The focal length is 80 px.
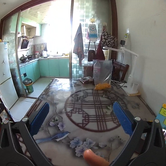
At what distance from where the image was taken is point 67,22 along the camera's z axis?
7.857 ft

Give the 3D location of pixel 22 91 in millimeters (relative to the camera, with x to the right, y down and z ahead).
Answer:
(-1554, 242, 1569)

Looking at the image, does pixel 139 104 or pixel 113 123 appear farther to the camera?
pixel 139 104

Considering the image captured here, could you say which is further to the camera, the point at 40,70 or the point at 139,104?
the point at 40,70

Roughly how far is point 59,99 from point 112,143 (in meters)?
0.44

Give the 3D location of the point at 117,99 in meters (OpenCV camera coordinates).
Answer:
(0.261, 0.130, 0.559)

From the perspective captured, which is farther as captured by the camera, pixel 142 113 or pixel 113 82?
pixel 113 82

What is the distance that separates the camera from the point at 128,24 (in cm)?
64.1

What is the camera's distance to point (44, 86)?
2180mm

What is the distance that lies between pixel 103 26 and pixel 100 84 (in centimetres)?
99.9

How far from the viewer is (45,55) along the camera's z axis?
8.961ft

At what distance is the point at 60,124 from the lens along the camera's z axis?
0.35 m

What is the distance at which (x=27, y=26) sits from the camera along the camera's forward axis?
167.2 centimetres

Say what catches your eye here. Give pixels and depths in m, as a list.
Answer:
- lettered hanging bag [108,39]: 0.958 m

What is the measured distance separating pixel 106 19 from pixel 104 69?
1015 millimetres

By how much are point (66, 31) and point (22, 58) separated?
1949 mm

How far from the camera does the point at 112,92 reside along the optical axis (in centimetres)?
65.0

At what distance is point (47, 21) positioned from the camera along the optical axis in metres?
2.21
